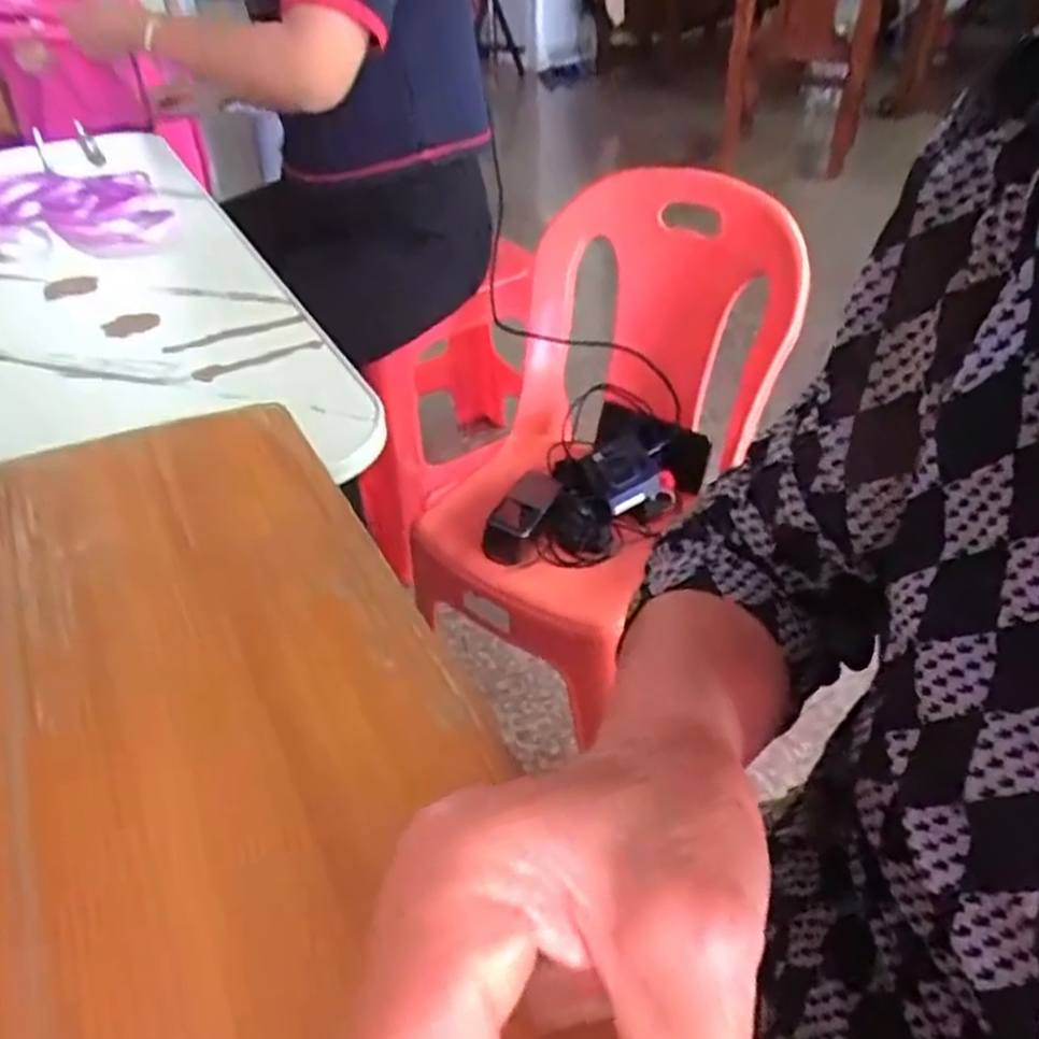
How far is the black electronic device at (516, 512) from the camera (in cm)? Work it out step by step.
Edges: (539, 471), (497, 563)
True size ≈ 11.9 cm
Size in pixels = √((539 - 497)² + (563 - 471)²) = 101 px
Focal length ≈ 820 px
Depth = focal length · true size / size in pixels = 820 · 11.9 / 101 = 96.6 cm
